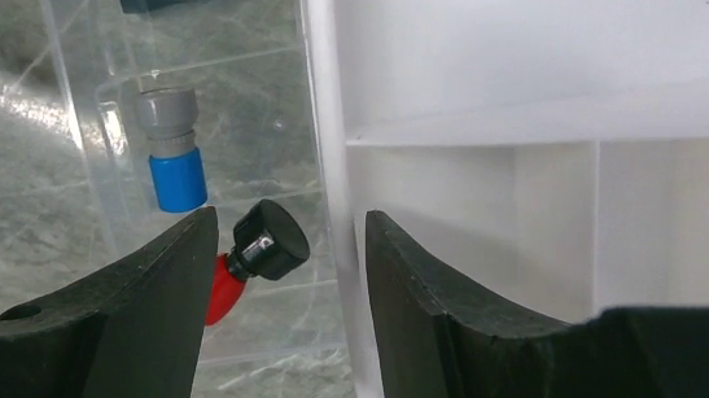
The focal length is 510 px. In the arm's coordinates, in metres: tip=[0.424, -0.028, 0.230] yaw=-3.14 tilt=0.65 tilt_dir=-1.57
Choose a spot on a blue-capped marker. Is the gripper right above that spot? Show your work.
Blue-capped marker: pixel (169, 110)
Going straight down, the gripper lands at: (301, 114)
Gap right in the image ~ -0.065 m
Gap up in the image ~ 0.016 m
Image right, in the arm's axes = (cos(yaw), sin(yaw)) = (cos(-3.14), sin(-3.14)) = (-1.000, -0.002)
Image up, in the arm's axes = (-sin(yaw), cos(yaw)) = (0.002, -1.000)
Move = gap right * image right + gap up * image up = -0.065 * (-1.000, -0.002) + 0.016 * (0.002, -1.000) = (0.065, -0.016) m
Goal = tip + move = (0.424, -0.028) + (0.065, -0.016) = (0.489, -0.044) m
Distance to move = sqrt(0.065**2 + (-0.016)**2) = 0.067 m
Lined up (within 0.02 m)? 0.067 >= 0.02, so no
